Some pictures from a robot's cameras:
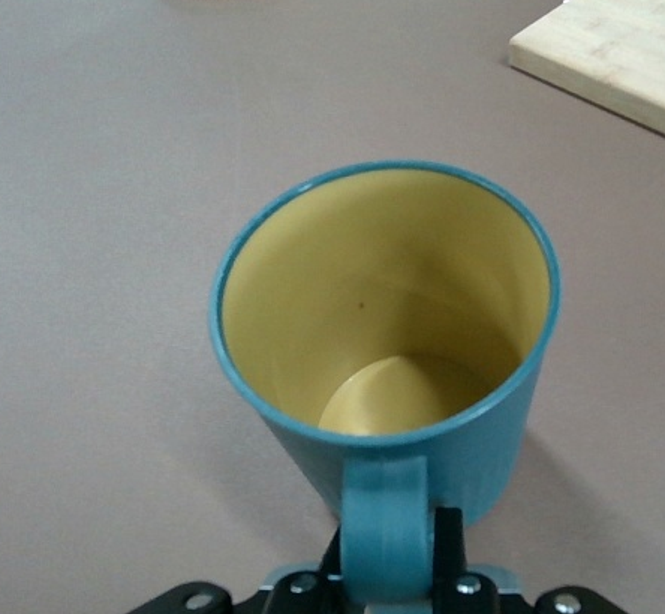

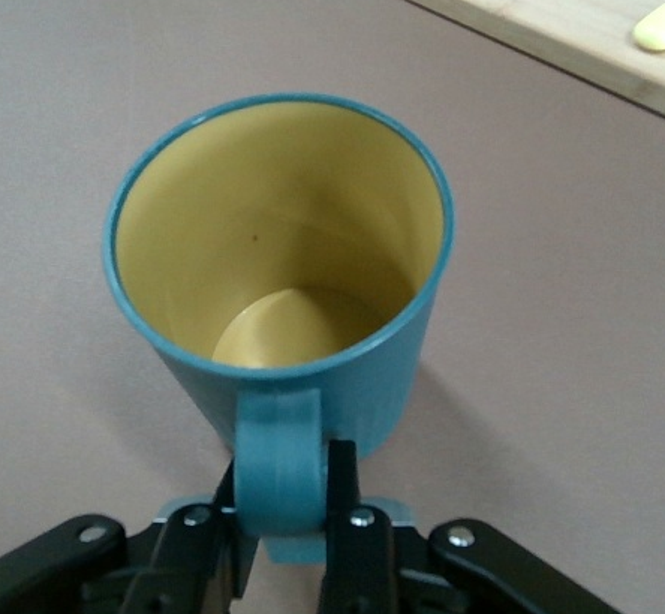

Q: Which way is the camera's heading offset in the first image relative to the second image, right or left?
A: left
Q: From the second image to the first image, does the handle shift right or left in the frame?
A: right
